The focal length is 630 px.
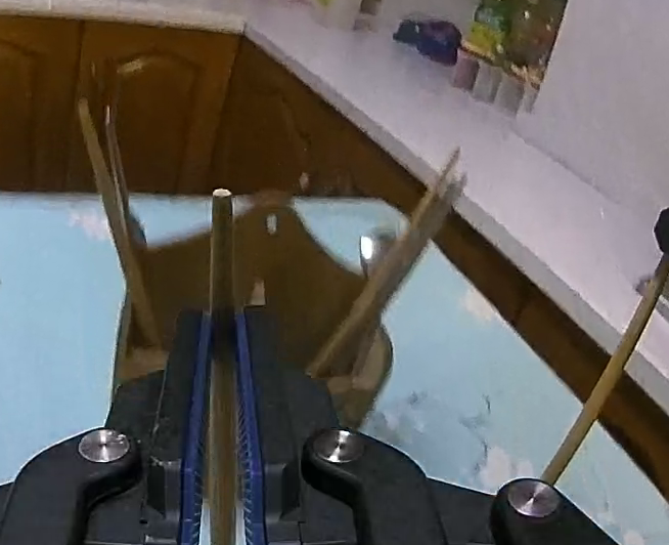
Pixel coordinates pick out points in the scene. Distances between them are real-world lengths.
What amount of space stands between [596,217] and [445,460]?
52.1 cm

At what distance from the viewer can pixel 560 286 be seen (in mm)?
668

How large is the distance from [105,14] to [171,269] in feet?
3.376

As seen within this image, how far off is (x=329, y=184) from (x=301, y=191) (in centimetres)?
8.1

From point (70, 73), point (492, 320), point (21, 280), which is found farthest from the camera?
point (70, 73)

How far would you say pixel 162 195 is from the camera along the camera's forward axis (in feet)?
4.865

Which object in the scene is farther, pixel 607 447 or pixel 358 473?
pixel 607 447

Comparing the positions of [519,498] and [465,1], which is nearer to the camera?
[519,498]

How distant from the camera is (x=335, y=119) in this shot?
41.10 inches

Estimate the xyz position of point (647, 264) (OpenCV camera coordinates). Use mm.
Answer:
(417, 5, 767)

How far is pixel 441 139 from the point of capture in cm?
94.6

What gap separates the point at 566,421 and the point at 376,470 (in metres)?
0.530

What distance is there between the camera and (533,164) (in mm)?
974

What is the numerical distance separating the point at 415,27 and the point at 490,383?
116.2 cm

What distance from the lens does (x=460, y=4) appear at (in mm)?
1493

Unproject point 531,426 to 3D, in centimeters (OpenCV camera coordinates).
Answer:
(17.7, 14.0, 53.5)

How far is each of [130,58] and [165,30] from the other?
0.098 m

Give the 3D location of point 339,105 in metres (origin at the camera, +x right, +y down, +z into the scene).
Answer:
(0.011, -0.272, 1.013)

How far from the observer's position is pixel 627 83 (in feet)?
2.946

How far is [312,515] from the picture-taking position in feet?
0.252

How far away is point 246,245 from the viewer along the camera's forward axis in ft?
1.168

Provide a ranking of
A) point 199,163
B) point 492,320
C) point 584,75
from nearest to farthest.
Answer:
point 492,320
point 584,75
point 199,163

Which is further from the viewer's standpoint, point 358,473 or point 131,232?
point 131,232
